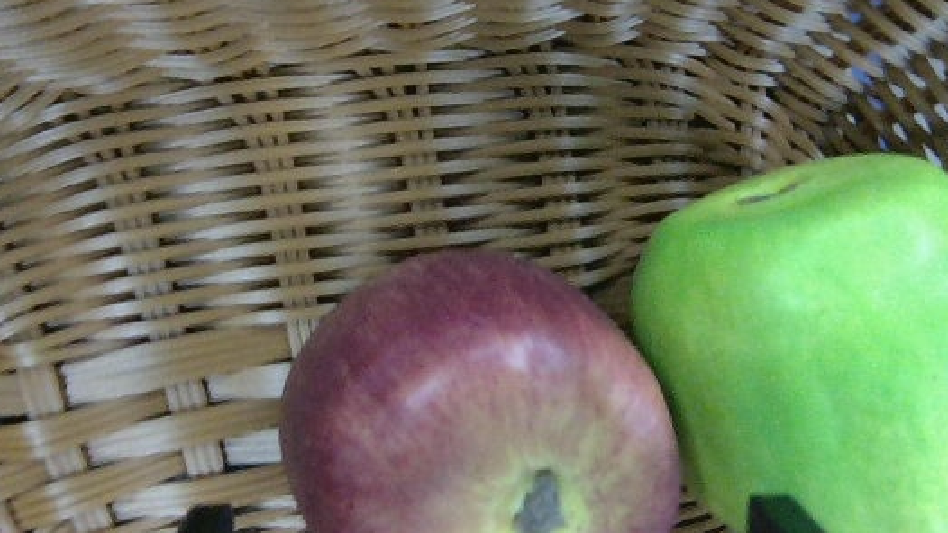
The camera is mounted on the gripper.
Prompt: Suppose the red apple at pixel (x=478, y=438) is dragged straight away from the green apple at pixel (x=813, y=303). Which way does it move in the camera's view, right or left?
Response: left

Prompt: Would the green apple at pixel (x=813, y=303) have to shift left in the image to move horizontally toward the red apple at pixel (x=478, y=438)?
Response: yes

